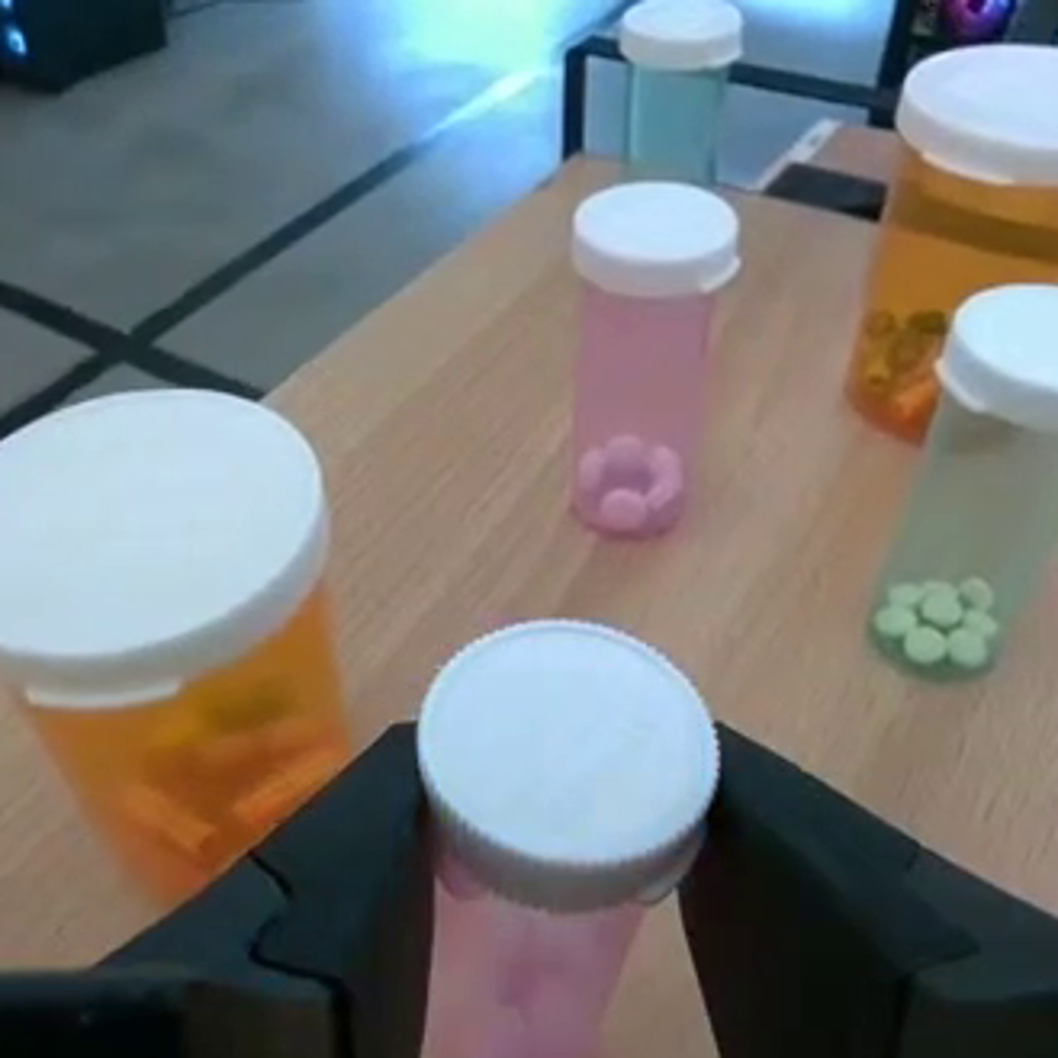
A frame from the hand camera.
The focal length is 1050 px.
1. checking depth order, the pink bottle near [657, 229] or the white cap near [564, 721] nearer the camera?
The white cap.
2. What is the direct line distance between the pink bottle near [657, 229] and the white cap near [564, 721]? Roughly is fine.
10cm.
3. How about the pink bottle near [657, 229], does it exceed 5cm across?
No.
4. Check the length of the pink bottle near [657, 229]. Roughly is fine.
6cm.
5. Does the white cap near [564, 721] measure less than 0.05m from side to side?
Yes.
